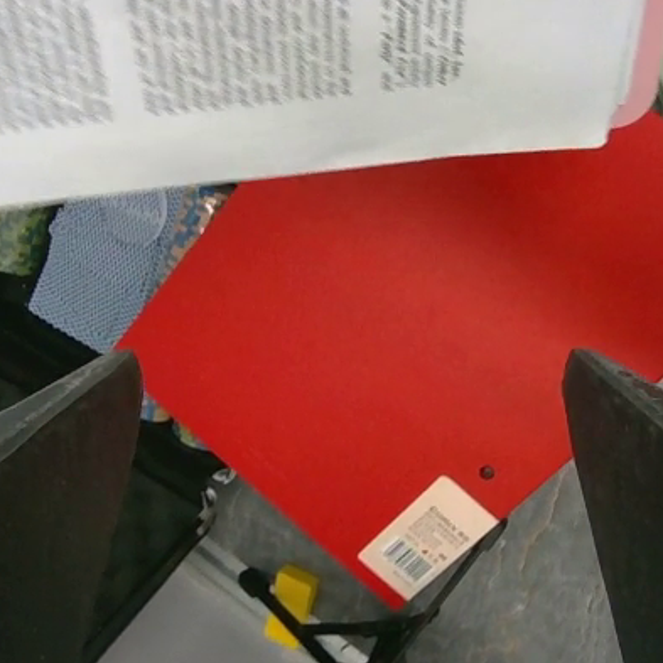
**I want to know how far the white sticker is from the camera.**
Around 16.5 inches

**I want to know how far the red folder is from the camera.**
Around 16.0 inches

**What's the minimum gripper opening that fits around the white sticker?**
Around 1.6 inches

